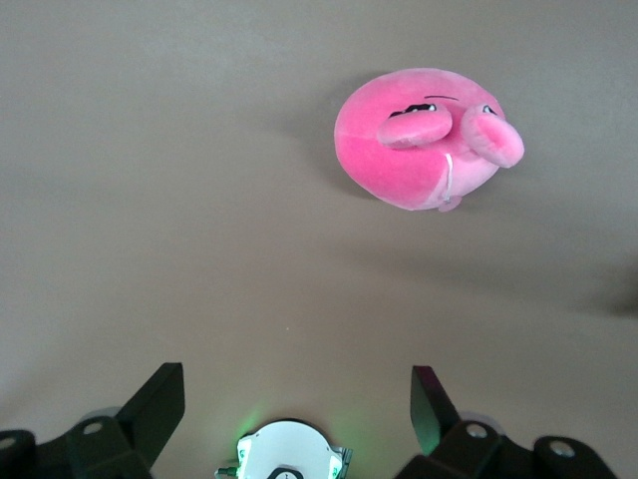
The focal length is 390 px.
(1) To blur out the pink toy at pixel (422, 135) for privacy, which half of the image can stay sharp, right or left? Answer in JSON.
Solution: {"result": "left"}
(2) If someone subtracted the length of the ear at pixel (485, 132) from the length of the pink toy at pixel (422, 135) and got a negative number, did they make an error? Answer in JSON.
Solution: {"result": "yes"}
(3) A puck slides from the ear at pixel (485, 132) horizontally toward the right border of the image. Will it go over the image's central vertical line? Answer in JSON.
Solution: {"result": "no"}
